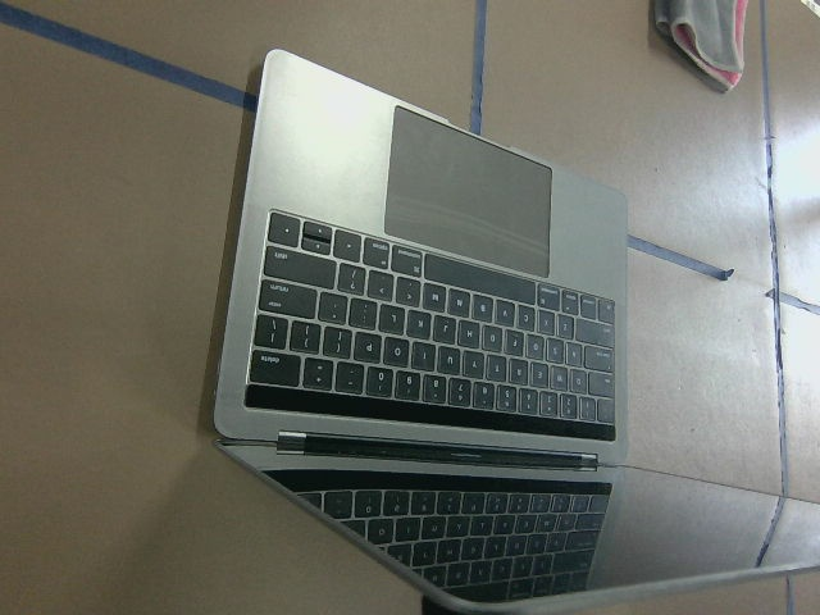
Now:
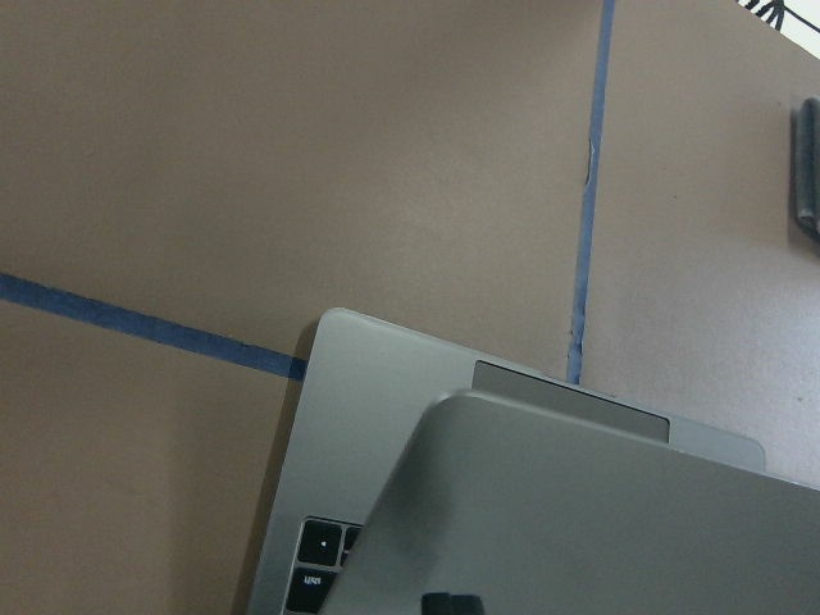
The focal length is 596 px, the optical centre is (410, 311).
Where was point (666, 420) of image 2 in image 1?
[549, 169]
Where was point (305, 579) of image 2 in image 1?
[275, 254]
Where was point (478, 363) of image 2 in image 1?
[397, 108]
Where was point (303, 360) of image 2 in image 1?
[253, 95]
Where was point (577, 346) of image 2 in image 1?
[477, 108]
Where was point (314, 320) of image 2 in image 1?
[259, 62]
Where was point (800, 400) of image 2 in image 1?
[656, 169]
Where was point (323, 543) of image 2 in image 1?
[286, 230]
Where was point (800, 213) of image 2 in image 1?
[657, 19]
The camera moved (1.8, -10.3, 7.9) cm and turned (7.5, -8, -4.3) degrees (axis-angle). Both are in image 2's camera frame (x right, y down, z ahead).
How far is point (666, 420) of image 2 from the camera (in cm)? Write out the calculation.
Same point in image 1: (549, 169)
Lens distortion: small
Corrected for the turn = (549, 169) rotated by (-7.5, 8, 4.3) degrees = (644, 259)
Disparity in y = 259 - 420 = -161 px
Pixels from centre = 259 - 311 = -52 px
Depth = (focal length * move down - pixels from centre * move ahead) / disparity = (596 * (-10.3) - (-52) * 7.9) / (-161) = (-6138.8 - (-410.8)) / (-161) = -5728 / (-161) = 35.6 cm
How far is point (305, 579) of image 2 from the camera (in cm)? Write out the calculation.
Same point in image 1: (275, 254)
Lens distortion: small
Corrected for the turn = (275, 254) rotated by (-7.5, 8, 4.3) degrees = (362, 326)
Disparity in y = 326 - 579 = -253 px
Pixels from centre = 326 - 311 = 15 px
Depth = (focal length * move down - pixels from centre * move ahead) / disparity = (596 * (-10.3) - 15 * 7.9) / (-253) = (-6138.8 - 118.5) / (-253) = -6257.3 / (-253) = 24.7 cm
